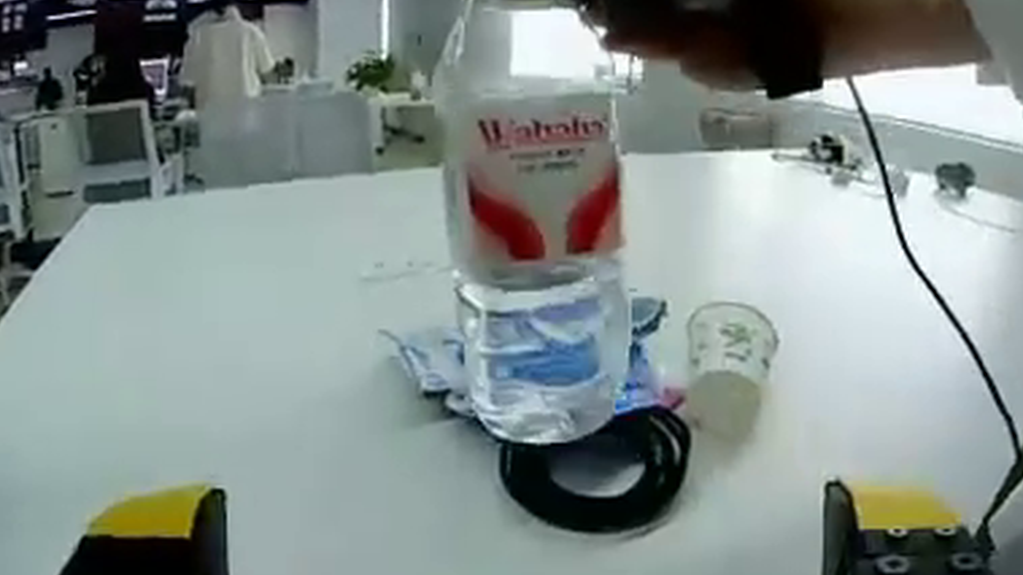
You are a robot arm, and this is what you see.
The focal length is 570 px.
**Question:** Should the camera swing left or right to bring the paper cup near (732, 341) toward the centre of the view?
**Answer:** Right

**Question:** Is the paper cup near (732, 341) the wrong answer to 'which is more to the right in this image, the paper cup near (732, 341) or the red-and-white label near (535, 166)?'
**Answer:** No

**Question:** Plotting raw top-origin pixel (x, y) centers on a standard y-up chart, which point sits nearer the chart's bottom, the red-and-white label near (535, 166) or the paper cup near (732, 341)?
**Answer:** The red-and-white label

